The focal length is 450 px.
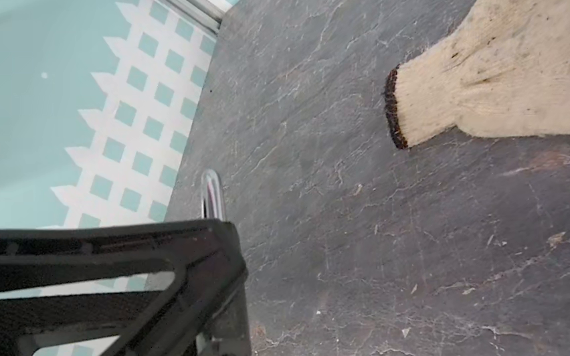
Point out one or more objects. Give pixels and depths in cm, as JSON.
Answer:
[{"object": "padlock", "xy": [226, 338], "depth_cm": 10.0}]

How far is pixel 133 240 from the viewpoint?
0.105 m

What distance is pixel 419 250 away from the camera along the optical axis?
0.921 feet

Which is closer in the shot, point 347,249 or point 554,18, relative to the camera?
point 554,18

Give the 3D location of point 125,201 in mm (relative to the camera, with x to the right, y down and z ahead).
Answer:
(-258, 37, 700)

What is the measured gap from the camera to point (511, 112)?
26.7 cm

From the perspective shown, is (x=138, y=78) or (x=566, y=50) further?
(x=138, y=78)

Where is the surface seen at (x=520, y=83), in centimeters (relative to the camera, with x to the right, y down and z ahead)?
(12.7, -4.6, 27.2)

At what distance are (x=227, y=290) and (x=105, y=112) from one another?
2.192 feet

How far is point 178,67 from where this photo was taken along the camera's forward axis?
31.21 inches

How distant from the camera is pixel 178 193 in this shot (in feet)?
2.089

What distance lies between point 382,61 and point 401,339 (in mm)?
212

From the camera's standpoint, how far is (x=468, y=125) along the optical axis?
282mm

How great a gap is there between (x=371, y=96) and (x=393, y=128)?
64 millimetres

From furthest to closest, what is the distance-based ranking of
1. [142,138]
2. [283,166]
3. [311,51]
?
[142,138] > [311,51] > [283,166]

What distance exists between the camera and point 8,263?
0.306ft

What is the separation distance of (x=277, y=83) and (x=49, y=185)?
37.3 centimetres

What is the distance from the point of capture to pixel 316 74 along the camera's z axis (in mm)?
457
